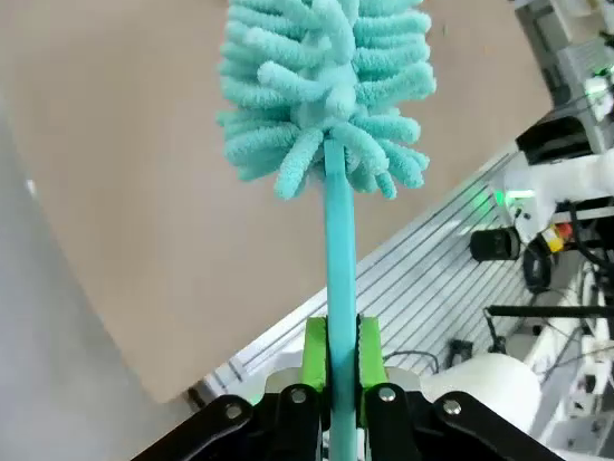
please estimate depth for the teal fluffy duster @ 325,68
4.6 in

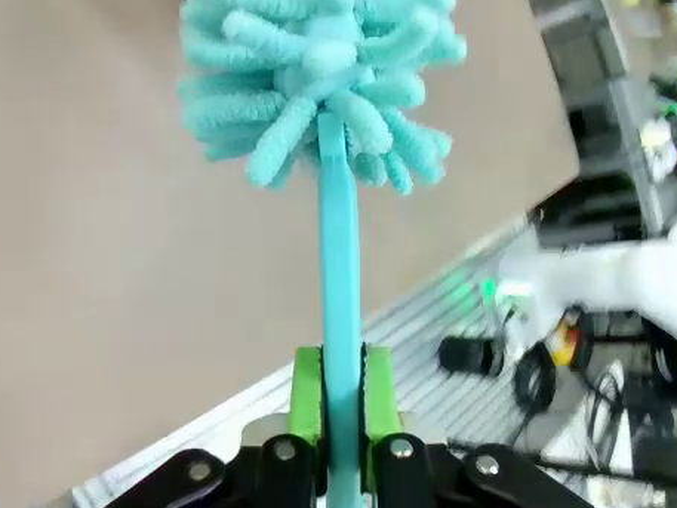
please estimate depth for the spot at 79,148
19.4 in

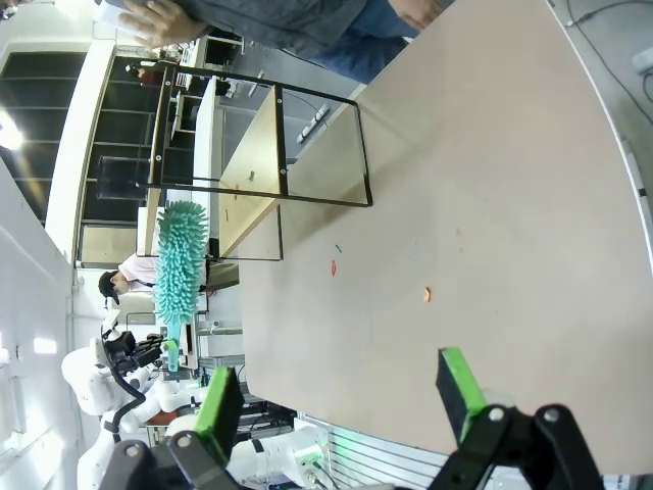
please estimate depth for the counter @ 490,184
15.2 in

